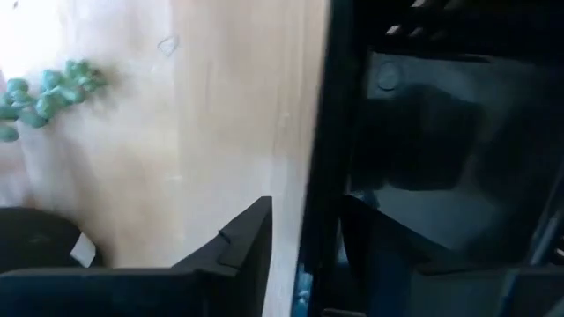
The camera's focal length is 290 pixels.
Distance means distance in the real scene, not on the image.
range the point at (63, 25) to the point at (84, 162):
66 mm
the point at (63, 25) distance from viewpoint:
128 mm
the point at (248, 200) camera range:
146 mm
viewer distance to the point at (84, 162):
150 mm
